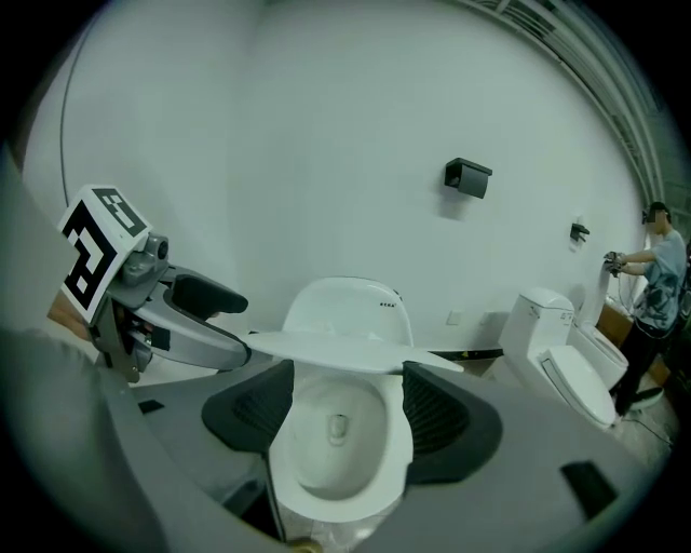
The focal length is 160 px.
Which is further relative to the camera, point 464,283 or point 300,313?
point 464,283

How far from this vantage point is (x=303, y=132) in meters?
0.576

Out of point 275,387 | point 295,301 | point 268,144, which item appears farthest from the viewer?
point 268,144

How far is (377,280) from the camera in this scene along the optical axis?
0.795 m

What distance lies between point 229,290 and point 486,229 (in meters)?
0.997

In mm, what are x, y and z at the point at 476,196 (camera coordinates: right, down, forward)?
(542, -338, 522)

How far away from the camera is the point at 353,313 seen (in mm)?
523

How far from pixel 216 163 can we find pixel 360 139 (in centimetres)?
68.6

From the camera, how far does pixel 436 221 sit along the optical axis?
0.665 metres

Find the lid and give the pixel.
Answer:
[347, 349]

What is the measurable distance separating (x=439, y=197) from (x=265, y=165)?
0.823 meters

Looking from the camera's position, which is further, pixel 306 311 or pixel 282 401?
pixel 306 311

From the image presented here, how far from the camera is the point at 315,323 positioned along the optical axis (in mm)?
524

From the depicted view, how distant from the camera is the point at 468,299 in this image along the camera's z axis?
77.9cm

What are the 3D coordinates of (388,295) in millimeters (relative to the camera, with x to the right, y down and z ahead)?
(136, 54, 500)

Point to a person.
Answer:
[652, 270]

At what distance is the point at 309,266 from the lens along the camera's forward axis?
0.804 meters

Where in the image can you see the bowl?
(335, 475)

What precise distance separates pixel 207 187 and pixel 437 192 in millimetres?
1050

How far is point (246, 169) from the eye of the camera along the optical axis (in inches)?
25.60
